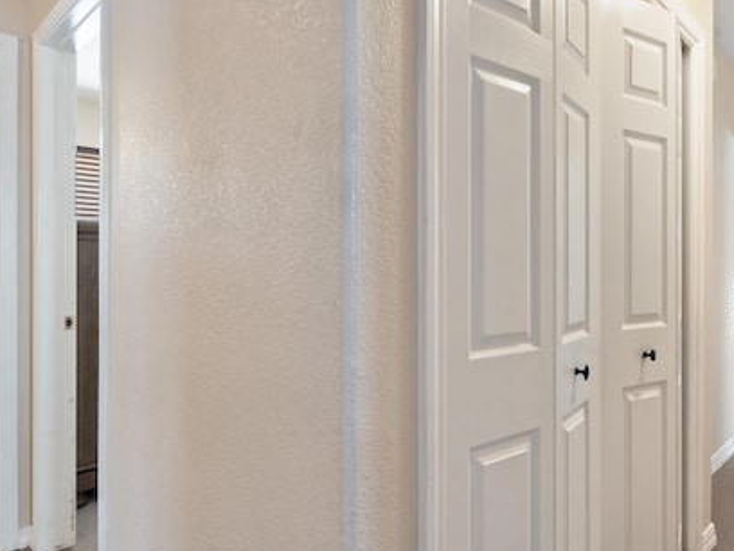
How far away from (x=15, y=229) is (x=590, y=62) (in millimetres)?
2333

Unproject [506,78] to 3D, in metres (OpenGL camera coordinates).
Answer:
(0.29, 0.41, -1.05)

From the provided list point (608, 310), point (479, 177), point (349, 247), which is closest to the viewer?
point (349, 247)

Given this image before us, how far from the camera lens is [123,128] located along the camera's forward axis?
1.59 meters

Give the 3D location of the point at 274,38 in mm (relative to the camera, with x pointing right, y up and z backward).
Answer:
(-170, 449, -1013)

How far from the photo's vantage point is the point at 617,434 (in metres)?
1.55

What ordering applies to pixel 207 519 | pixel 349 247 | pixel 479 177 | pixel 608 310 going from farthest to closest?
pixel 608 310 → pixel 207 519 → pixel 479 177 → pixel 349 247

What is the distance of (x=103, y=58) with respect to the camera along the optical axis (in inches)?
66.2

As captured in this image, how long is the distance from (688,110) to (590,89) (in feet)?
2.85

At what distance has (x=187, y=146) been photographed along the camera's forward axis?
1286mm

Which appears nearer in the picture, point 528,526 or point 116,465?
point 528,526

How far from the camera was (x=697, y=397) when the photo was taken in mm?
1971

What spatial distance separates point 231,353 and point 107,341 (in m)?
0.72

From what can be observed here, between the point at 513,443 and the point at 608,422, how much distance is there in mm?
612

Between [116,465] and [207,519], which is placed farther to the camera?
[116,465]

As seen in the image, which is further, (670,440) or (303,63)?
(670,440)

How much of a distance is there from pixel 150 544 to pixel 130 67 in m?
1.29

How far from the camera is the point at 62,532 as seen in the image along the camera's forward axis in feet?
7.93

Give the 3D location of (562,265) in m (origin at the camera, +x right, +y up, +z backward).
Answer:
(0.47, 0.02, -1.23)

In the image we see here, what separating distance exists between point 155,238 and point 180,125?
1.00 feet

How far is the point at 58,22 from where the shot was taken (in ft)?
6.89

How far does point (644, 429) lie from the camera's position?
1.63m

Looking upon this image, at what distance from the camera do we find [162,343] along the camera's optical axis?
140 cm
